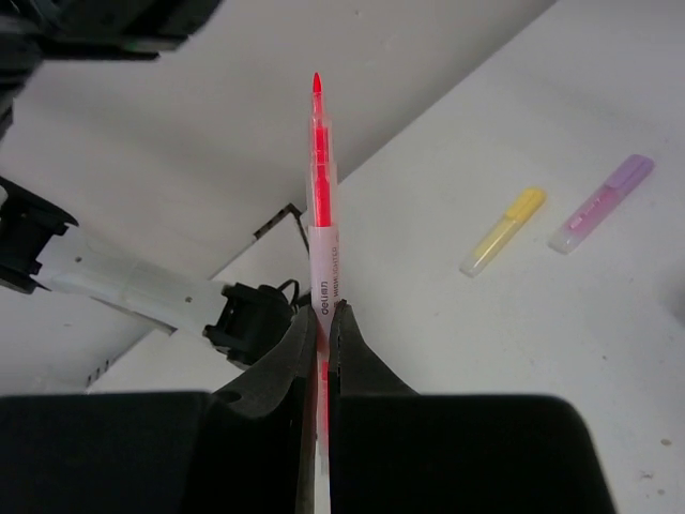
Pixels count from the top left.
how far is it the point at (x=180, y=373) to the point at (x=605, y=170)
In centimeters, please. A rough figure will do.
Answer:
66 cm
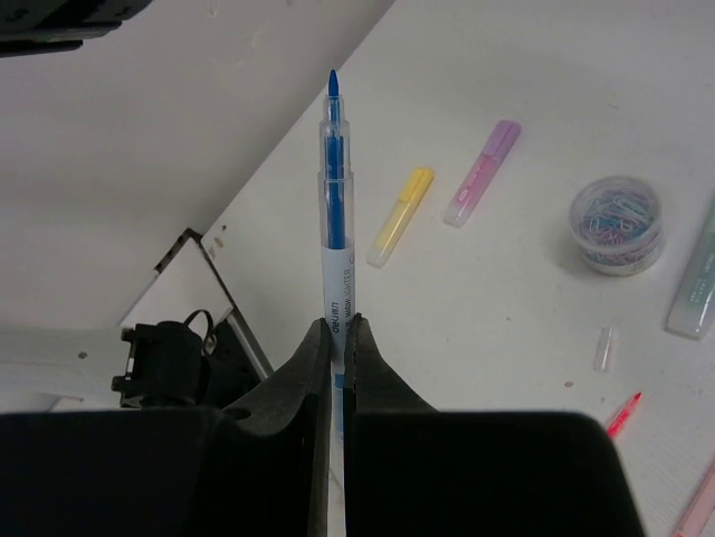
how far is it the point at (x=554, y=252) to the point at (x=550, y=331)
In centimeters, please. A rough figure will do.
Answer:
7 cm
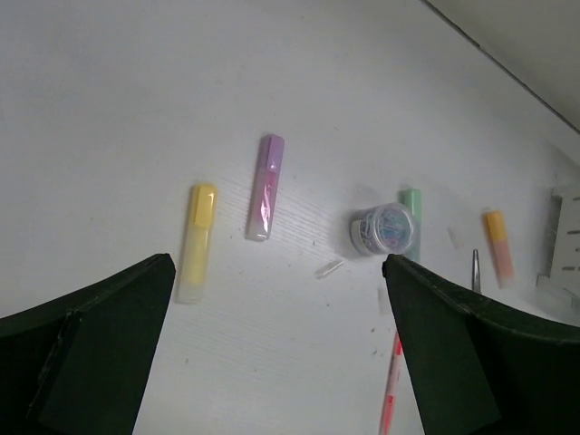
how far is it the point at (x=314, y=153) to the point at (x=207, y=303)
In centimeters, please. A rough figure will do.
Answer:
21 cm
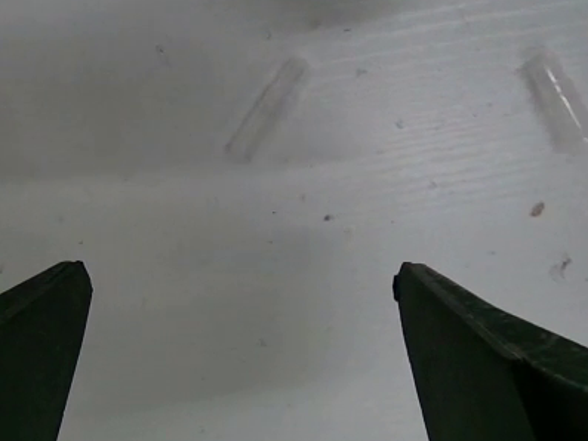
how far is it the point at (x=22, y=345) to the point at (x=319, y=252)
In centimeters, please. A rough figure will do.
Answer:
11 cm
